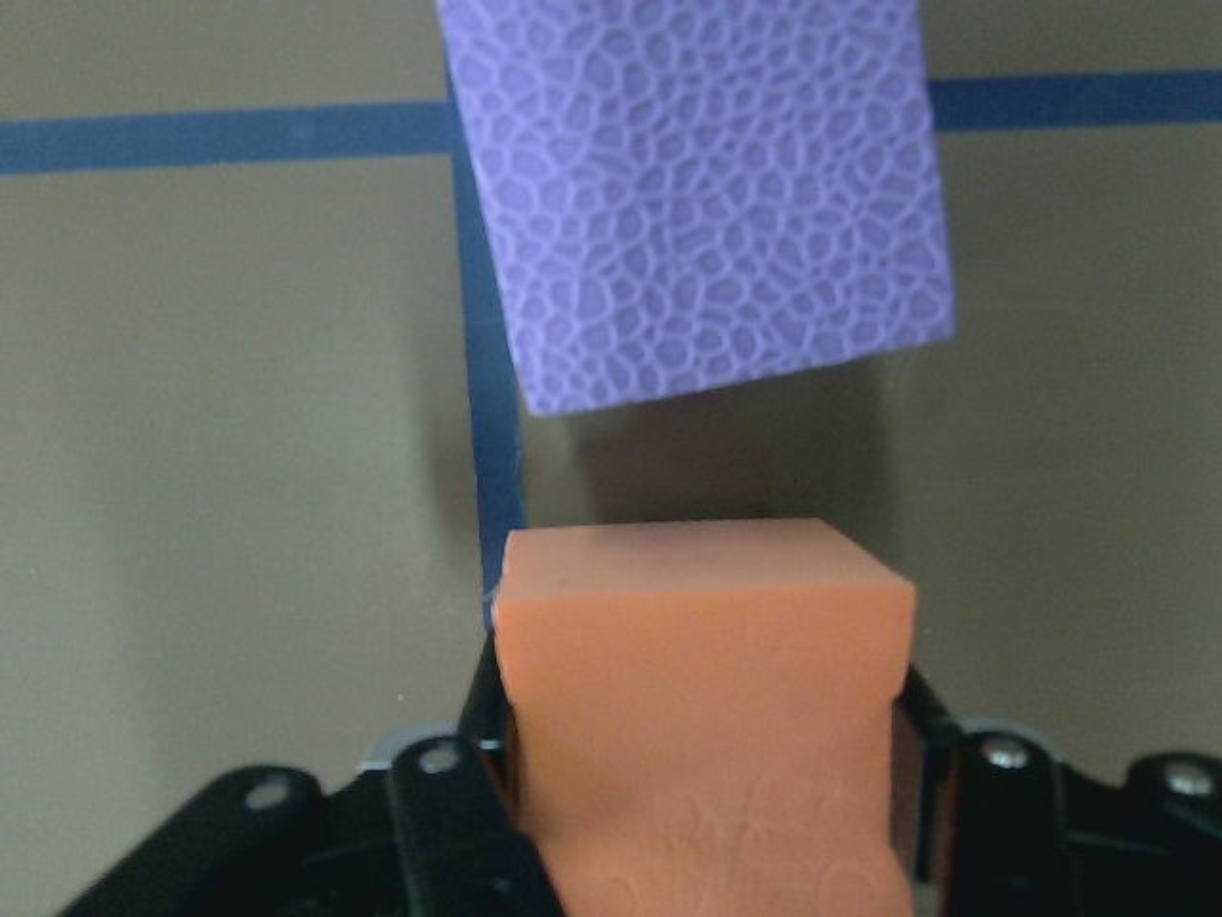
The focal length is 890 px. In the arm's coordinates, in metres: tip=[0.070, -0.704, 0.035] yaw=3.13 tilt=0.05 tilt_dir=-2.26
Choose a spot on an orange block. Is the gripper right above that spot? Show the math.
Orange block: pixel (707, 650)
Going straight down, the gripper lands at: (691, 672)
Offset right in the picture ≈ 0.001 m
Offset up in the picture ≈ 0.016 m
Picture right, in the arm's axes = (cos(yaw), sin(yaw)) = (cos(3.13), sin(3.13)) = (-1.000, 0.012)
Picture up, in the arm's axes = (-sin(yaw), cos(yaw)) = (-0.012, -1.000)
Move = offset right × picture right + offset up × picture up = 0.001 × (-1.000, 0.012) + 0.016 × (-0.012, -1.000) = (-0.001, -0.016) m
Goal = tip + move = (0.070, -0.704) + (-0.001, -0.016) = (0.069, -0.720) m
Distance to move = √((-0.001)² + (-0.016)²) = 0.016 m
Lined up (within 0.02 m)? 0.016 < 0.02, so yes
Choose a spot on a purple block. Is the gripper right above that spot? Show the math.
Purple block: pixel (699, 190)
Going straight down, the gripper lands at: (691, 672)
Offset right in the picture ≈ -0.001 m
Offset up in the picture ≈ 0.079 m
Picture right, in the arm's axes = (cos(yaw), sin(yaw)) = (cos(3.13), sin(3.13)) = (-1.000, 0.012)
Picture up, in the arm's axes = (-sin(yaw), cos(yaw)) = (-0.012, -1.000)
Move = offset right × picture right + offset up × picture up = -0.001 × (-1.000, 0.012) + 0.079 × (-0.012, -1.000) = (0.000, -0.079) m
Goal = tip + move = (0.070, -0.704) + (0.000, -0.079) = (0.070, -0.783) m
Distance to move = √(0.000² + (-0.079)²) = 0.079 m
Lined up (within 0.02 m)? 0.079 ≥ 0.02, so no
